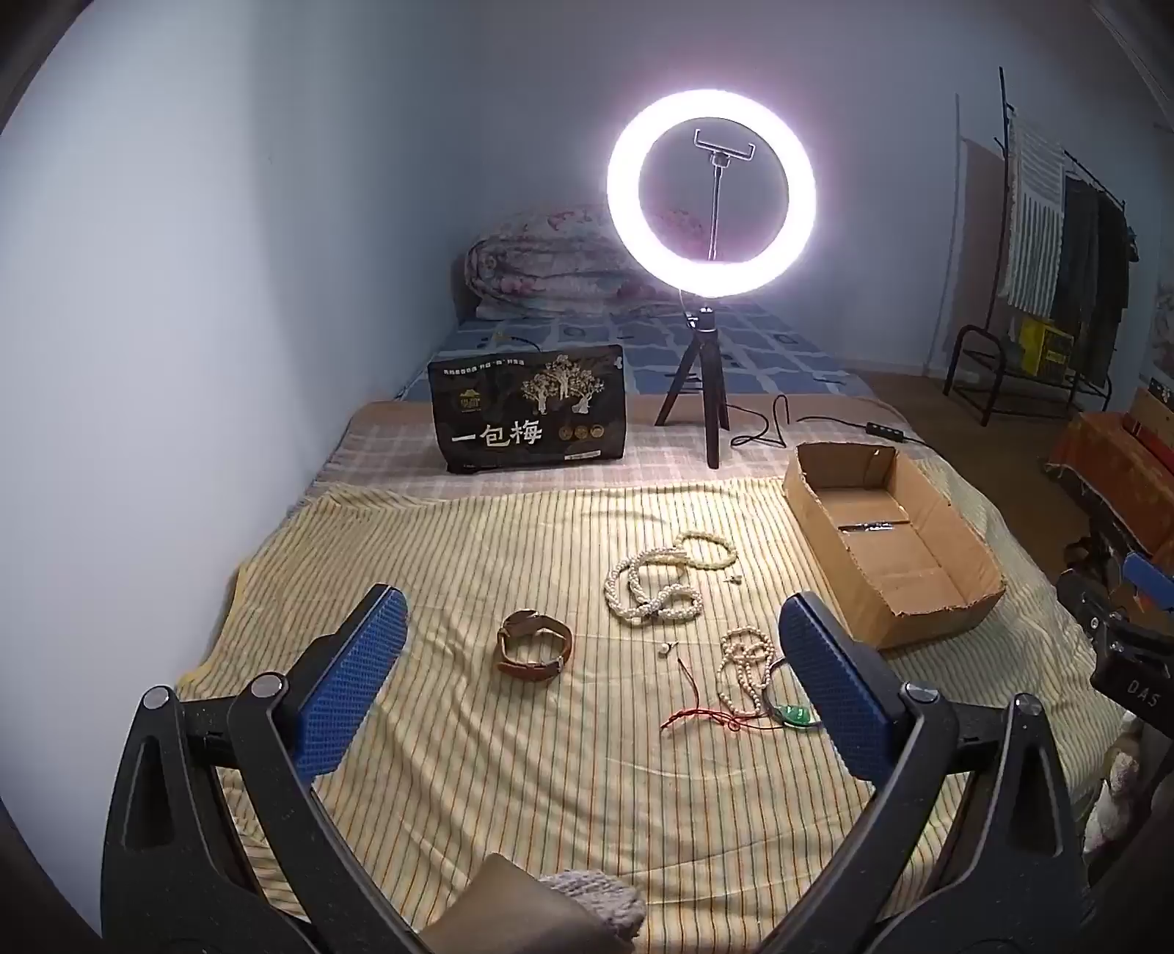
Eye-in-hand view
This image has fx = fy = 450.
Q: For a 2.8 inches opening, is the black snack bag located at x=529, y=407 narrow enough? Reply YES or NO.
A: NO.
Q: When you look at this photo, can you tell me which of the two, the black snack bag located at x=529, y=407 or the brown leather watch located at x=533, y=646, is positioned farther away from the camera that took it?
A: The black snack bag.
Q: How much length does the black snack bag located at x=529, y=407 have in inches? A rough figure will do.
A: 9 inches.
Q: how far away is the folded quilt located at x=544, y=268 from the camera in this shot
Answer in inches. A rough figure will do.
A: 47 inches.
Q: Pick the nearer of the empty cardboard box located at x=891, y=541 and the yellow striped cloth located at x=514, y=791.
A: The yellow striped cloth.
